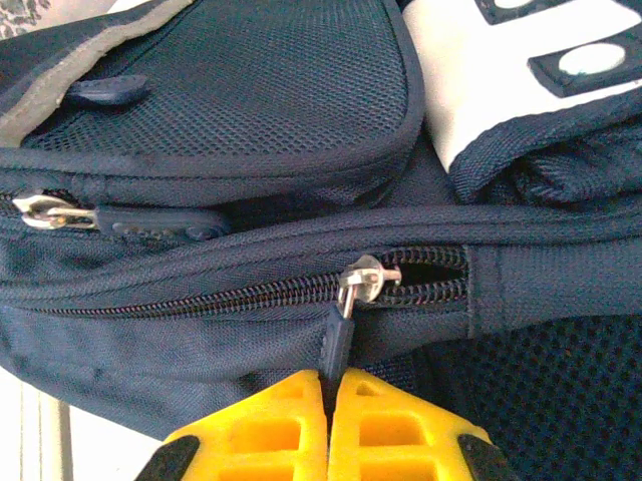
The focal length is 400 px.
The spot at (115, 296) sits ten centimetres from the camera.
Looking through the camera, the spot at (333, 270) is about ten centimetres away.
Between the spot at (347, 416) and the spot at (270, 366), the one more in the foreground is the spot at (347, 416).
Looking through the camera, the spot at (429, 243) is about nine centimetres away.
